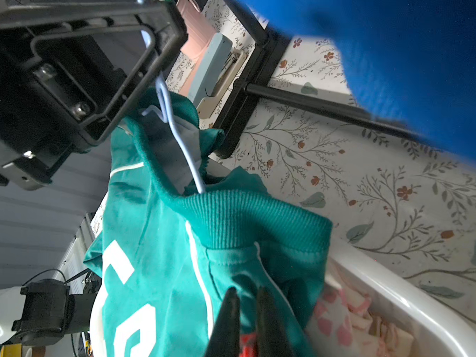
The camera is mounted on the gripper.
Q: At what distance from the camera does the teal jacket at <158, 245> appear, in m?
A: ~0.202 m
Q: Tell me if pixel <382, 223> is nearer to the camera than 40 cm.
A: yes
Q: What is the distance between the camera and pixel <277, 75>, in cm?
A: ~39.5 cm
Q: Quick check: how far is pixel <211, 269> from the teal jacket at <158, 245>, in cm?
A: ~9.0 cm
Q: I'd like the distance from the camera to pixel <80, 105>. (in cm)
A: ~12.9 cm
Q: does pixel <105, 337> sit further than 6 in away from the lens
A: yes
